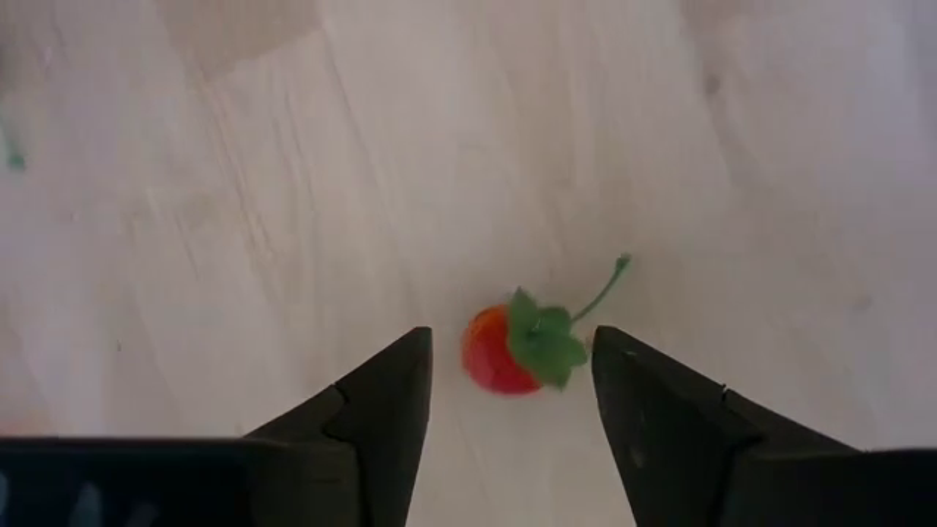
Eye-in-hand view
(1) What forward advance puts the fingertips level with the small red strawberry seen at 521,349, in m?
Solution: 0.009 metres.
